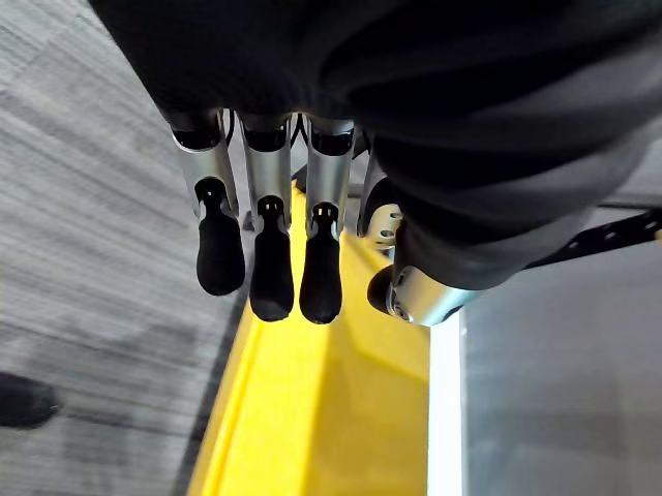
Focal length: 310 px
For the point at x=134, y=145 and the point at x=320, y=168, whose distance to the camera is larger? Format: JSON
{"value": "point at x=134, y=145"}
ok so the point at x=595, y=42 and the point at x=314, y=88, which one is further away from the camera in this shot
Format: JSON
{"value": "point at x=314, y=88"}
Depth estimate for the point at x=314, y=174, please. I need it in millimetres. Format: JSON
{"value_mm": 131}
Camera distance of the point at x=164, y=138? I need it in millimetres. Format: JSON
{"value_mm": 636}
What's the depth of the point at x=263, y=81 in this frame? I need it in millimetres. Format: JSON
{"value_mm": 71}
